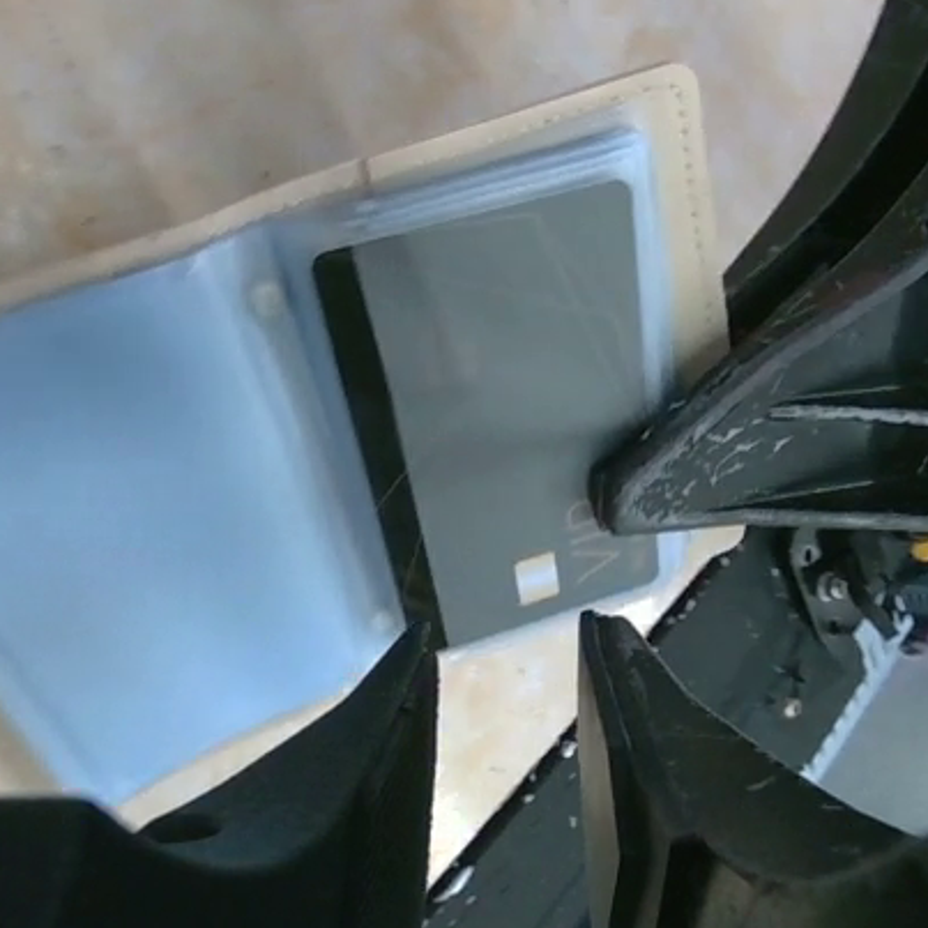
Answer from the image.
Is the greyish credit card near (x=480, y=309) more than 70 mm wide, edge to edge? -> no
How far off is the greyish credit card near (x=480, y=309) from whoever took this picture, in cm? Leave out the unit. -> 16.6
